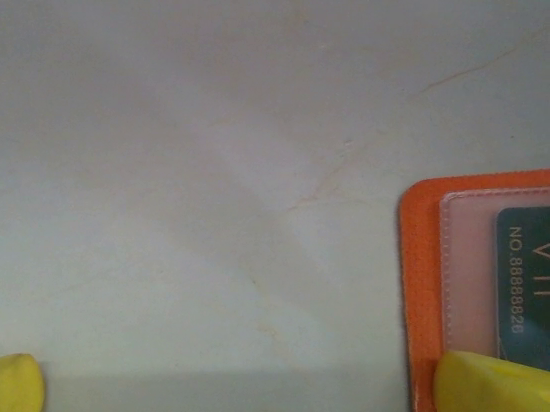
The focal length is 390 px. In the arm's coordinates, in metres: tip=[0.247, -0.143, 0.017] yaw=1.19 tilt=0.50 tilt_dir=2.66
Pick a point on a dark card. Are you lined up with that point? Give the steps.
Dark card: at (525, 289)
Where the gripper would land: (236, 369)
Error right in the picture ≈ 0.070 m
Error up in the picture ≈ 0.019 m
Picture right, in the arm's axes = (cos(yaw), sin(yaw)) = (cos(1.19), sin(1.19)) = (0.372, 0.928)
Picture up, in the arm's axes = (-sin(yaw), cos(yaw)) = (-0.928, 0.372)
Move = error right · picture right + error up · picture up = 0.070 · (0.372, 0.928) + 0.019 · (-0.928, 0.372) = (0.008, 0.072) m
New position = tip + move = (0.247, -0.143) + (0.008, 0.072) = (0.255, -0.071) m
Length of the move = √(0.008² + 0.072²) = 0.072 m
Lined up (within 0.02 m)? 0.072 ≥ 0.02, so no
